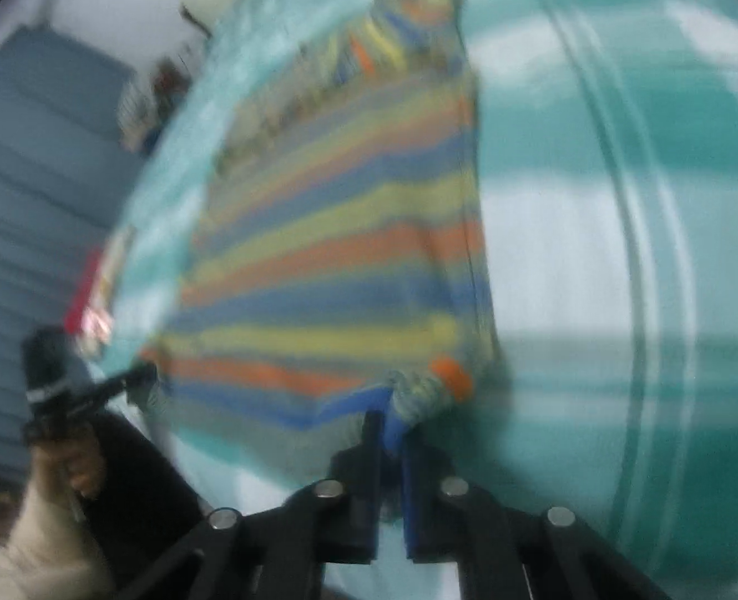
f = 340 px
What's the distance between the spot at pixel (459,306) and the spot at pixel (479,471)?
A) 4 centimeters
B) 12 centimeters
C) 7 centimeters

C

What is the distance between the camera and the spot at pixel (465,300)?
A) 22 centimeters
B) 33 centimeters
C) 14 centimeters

C

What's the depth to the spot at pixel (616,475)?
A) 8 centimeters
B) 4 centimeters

A

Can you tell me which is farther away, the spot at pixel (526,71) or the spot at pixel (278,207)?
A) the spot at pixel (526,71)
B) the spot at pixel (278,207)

B

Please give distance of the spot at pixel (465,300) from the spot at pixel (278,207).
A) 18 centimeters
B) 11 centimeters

A

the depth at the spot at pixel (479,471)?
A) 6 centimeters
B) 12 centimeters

B

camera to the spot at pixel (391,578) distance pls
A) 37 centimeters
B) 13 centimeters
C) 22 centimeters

B

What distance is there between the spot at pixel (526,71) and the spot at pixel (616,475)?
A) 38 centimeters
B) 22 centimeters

B

